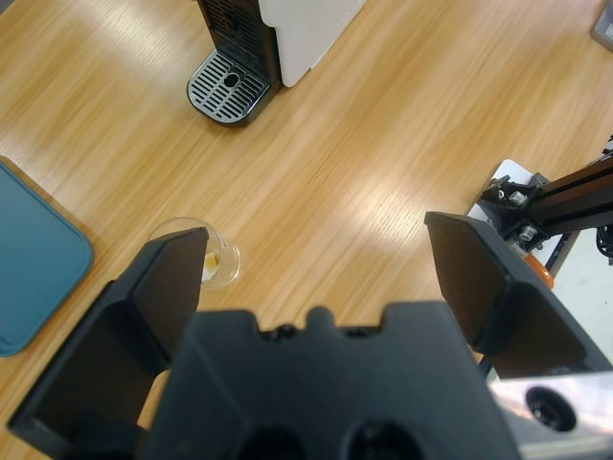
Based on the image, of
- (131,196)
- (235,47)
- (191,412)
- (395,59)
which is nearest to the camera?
(191,412)

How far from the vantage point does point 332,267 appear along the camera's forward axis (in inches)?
13.45

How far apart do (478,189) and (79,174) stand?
1.630 feet

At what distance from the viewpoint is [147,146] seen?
353mm

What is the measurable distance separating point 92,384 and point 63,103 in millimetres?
454

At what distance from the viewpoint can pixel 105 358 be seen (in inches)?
2.71

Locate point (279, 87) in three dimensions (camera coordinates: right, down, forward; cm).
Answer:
(-4.2, -20.2, 35.7)

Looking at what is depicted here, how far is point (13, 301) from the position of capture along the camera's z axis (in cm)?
32.5

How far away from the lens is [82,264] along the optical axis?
33.1cm

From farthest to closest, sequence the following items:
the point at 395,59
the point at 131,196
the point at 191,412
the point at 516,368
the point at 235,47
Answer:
1. the point at 395,59
2. the point at 131,196
3. the point at 235,47
4. the point at 516,368
5. the point at 191,412

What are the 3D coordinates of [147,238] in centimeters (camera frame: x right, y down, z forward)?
(-19.8, -1.2, 33.9)

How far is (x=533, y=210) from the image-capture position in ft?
0.986

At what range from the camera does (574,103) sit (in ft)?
1.232

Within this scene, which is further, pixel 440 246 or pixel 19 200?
pixel 19 200

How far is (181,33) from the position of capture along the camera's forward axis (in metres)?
0.372

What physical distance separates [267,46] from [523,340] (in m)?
0.328

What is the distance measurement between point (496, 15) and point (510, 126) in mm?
169

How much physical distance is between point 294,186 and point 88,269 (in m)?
0.263

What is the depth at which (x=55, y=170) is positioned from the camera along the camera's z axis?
0.346 m

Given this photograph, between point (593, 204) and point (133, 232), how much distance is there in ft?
1.533

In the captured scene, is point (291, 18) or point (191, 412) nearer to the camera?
point (191, 412)

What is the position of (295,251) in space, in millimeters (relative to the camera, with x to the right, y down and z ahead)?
(-21, 4, 343)

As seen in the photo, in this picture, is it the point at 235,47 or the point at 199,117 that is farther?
the point at 199,117
